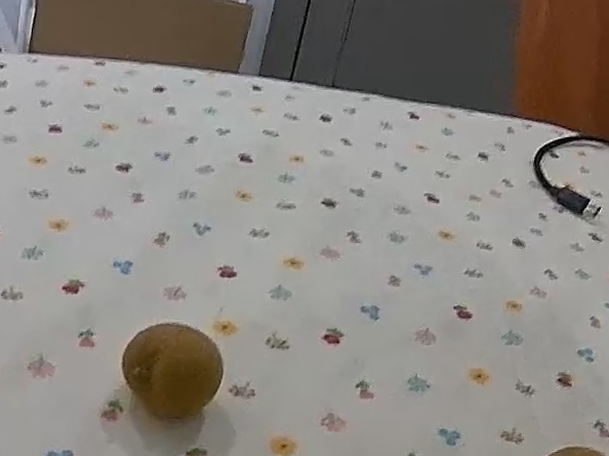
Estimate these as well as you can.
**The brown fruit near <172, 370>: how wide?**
28 mm.

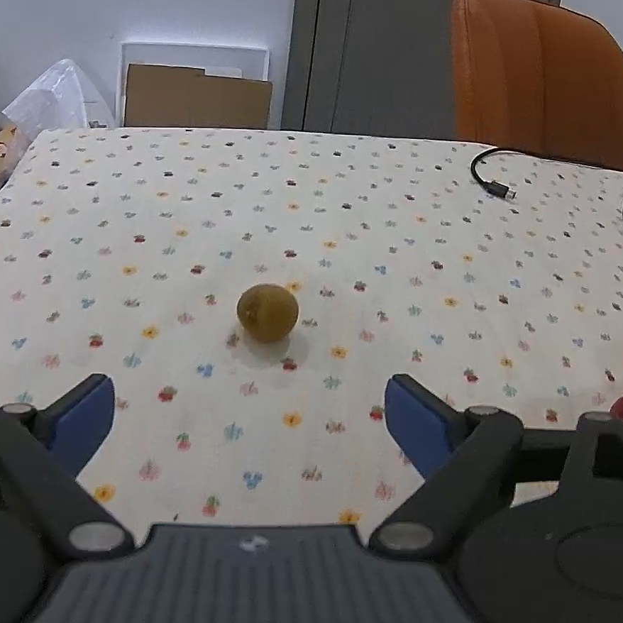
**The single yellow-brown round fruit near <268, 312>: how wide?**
28 mm.

